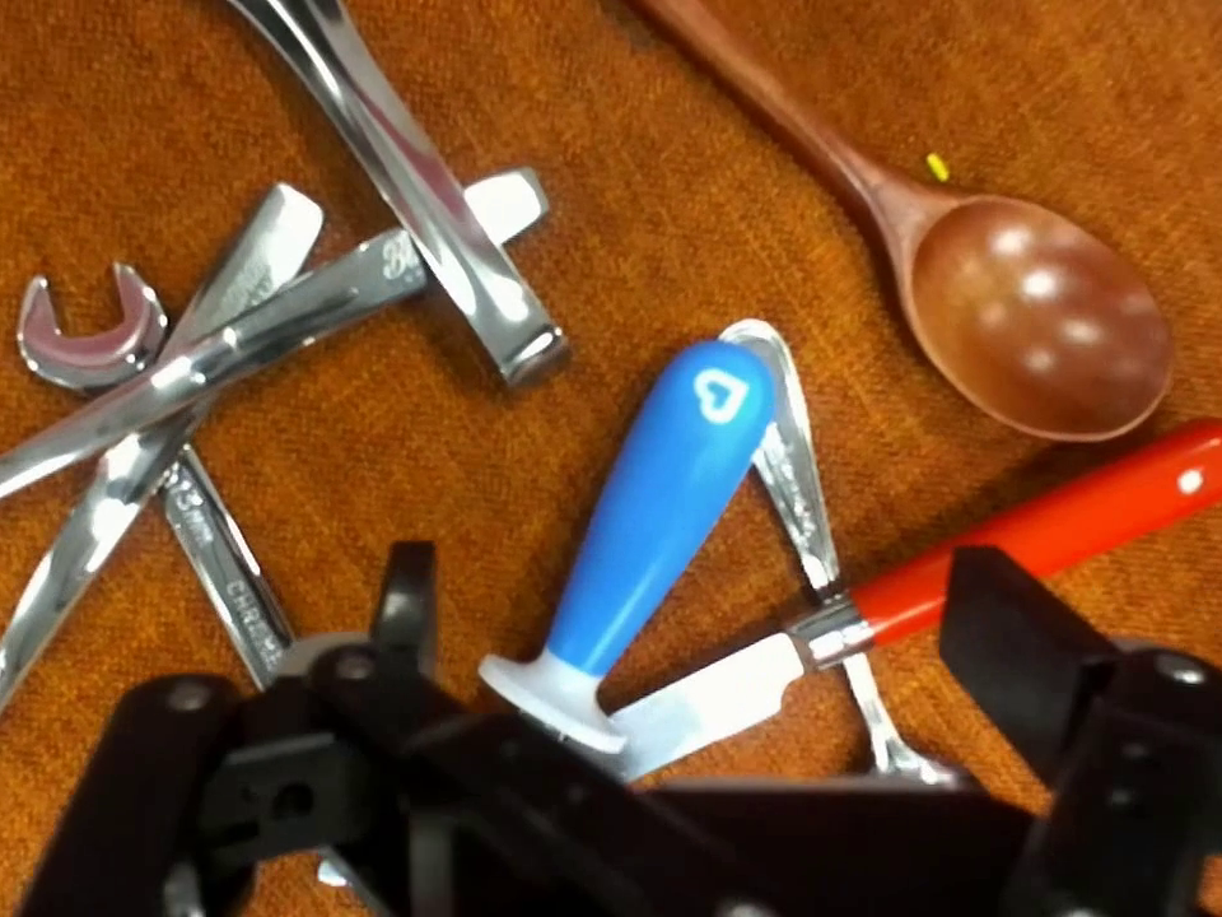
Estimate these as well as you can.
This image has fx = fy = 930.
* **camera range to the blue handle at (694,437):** 0.195 m
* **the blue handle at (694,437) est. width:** 0.024 m
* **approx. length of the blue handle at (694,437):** 0.077 m
